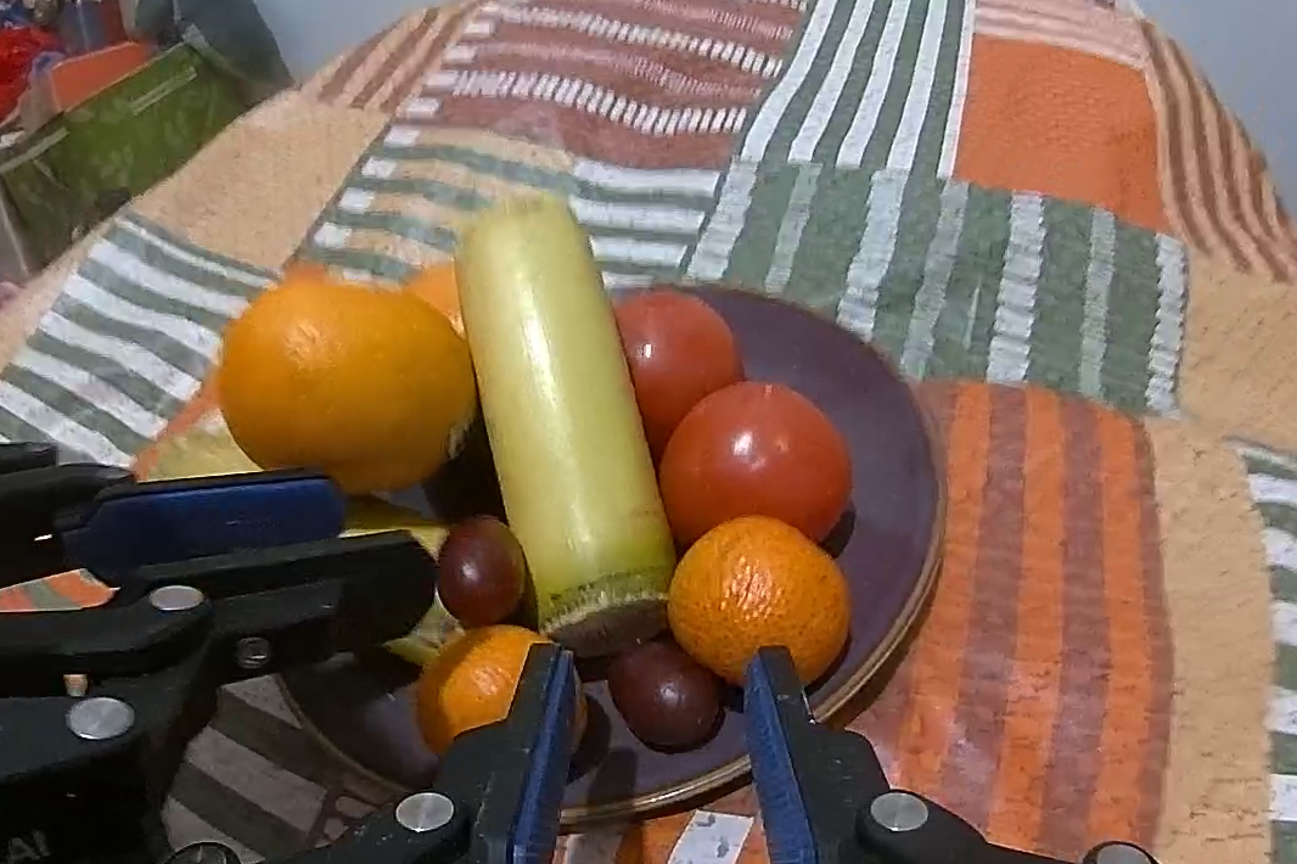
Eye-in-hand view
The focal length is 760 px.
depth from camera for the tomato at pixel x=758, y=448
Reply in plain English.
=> Depth: 16.9 centimeters.
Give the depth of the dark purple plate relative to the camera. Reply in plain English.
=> Close to 17.5 centimeters.
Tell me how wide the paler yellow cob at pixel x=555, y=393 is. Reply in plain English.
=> Around 3.4 centimeters across.
